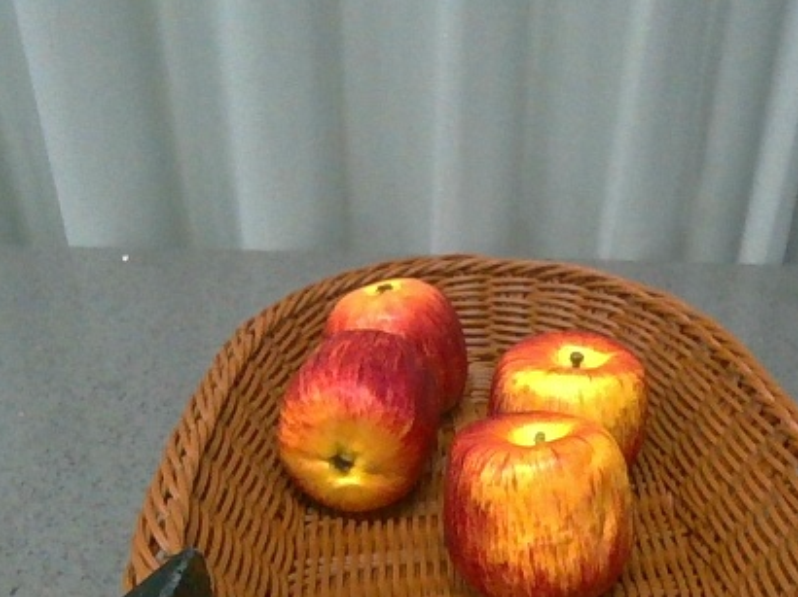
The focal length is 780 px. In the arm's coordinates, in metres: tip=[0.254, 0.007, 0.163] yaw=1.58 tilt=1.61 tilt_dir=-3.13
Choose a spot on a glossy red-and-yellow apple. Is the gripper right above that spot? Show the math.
Glossy red-and-yellow apple: at (407, 308)
Spot straight below the gripper: below the image
Offset right in the image ≈ -0.029 m
Offset up in the image ≈ 0.262 m
Image right, in the arm's axes = (cos(yaw), sin(yaw)) = (cos(1.58), sin(1.58)) = (-0.009, 1.000)
Image up, in the arm's axes = (-sin(yaw), cos(yaw)) = (-1.000, -0.009)
Move = offset right * image right + offset up * image up = -0.029 * (-0.009, 1.000) + 0.262 * (-1.000, -0.009) = (-0.262, -0.031) m
New position = tip + move = (0.254, 0.007) + (-0.262, -0.031) = (-0.008, -0.024) m
Length of the move = sqrt((-0.262)^2 + (-0.031)^2) = 0.264 m
Lined up (within 0.02 m)? 0.264 >= 0.02, so no
